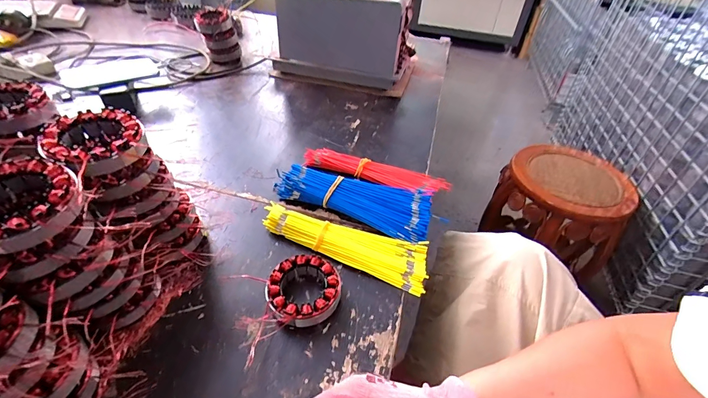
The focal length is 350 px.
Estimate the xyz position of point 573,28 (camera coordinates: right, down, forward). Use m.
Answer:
(1.048, -0.815, 1.659)

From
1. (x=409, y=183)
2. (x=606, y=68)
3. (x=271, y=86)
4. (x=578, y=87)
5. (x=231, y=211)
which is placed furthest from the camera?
(x=578, y=87)

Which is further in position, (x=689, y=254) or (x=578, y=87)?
(x=578, y=87)

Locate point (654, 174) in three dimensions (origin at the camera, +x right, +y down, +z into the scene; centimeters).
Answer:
(75.9, -6.2, 87.7)

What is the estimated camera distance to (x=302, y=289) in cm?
44.5

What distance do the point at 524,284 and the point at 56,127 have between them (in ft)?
1.90

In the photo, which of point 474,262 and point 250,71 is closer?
point 474,262

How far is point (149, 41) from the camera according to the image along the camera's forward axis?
3.363ft

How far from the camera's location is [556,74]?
5.774ft

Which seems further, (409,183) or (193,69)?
(193,69)

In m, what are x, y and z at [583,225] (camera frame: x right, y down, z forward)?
(0.561, 0.066, 0.850)

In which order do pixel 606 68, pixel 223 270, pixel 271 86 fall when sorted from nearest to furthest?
pixel 223 270, pixel 271 86, pixel 606 68

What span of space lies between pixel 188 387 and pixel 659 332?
44.9 cm

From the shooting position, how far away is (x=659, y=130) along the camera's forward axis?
0.89m

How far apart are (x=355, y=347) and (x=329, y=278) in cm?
8.5

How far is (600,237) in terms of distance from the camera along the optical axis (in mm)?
883

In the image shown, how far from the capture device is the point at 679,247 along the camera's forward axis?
76.6 centimetres

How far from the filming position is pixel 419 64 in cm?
100.0

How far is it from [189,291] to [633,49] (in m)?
1.36

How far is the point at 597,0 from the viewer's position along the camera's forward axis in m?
1.55

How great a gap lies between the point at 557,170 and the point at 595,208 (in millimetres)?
151

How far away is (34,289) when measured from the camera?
298mm

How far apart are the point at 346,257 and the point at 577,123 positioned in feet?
4.30
